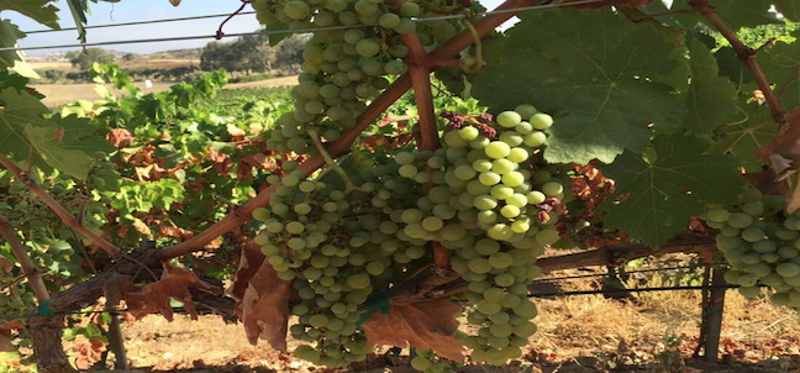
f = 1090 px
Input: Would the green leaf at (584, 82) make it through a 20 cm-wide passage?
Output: yes
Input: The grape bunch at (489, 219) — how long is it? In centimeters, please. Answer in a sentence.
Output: Physically, the grape bunch at (489, 219) is about 17.7 cm in length.
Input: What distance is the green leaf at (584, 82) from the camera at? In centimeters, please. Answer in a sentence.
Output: The green leaf at (584, 82) lies at roughly 80.3 cm from the camera.
